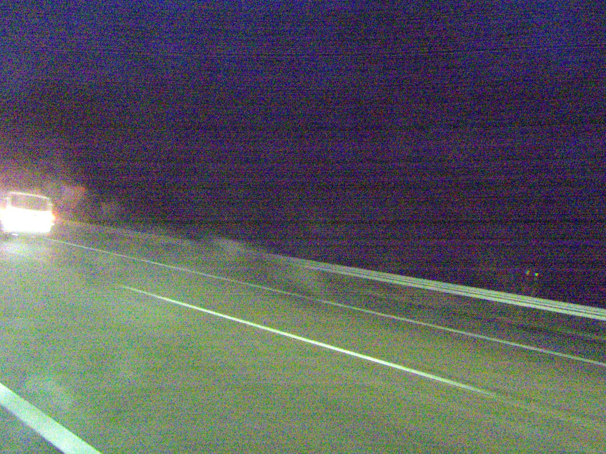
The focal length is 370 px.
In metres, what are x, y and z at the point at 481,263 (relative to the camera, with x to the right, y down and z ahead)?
(8.38, 1.63, 17.85)

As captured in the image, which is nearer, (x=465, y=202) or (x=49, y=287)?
(x=49, y=287)

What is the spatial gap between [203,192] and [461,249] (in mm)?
15255

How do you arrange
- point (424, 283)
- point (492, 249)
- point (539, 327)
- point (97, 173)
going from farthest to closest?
point (97, 173), point (492, 249), point (424, 283), point (539, 327)

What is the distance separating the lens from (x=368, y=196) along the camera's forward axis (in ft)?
60.1

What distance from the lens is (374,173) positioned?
137ft

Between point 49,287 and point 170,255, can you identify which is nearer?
point 49,287

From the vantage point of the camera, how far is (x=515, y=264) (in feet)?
54.6

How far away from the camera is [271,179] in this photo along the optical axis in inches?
1006

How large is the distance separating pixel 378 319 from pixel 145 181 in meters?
28.4

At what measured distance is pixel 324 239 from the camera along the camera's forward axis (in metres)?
21.1

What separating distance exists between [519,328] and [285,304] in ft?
23.6

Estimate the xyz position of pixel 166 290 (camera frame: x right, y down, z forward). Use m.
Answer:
(-3.05, 1.37, 8.17)

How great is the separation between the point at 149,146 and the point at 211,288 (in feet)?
90.1

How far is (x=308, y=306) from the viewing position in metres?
8.81

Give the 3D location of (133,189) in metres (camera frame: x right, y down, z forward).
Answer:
(-13.42, -2.84, 29.21)

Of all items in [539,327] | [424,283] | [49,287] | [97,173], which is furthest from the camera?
[97,173]

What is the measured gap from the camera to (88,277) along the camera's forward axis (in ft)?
27.9

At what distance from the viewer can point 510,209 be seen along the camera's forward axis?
1587 centimetres

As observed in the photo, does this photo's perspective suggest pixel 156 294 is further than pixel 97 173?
No

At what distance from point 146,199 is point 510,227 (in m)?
25.5

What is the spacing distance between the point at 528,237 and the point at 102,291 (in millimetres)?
16353

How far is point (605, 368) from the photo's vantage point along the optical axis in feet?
22.6
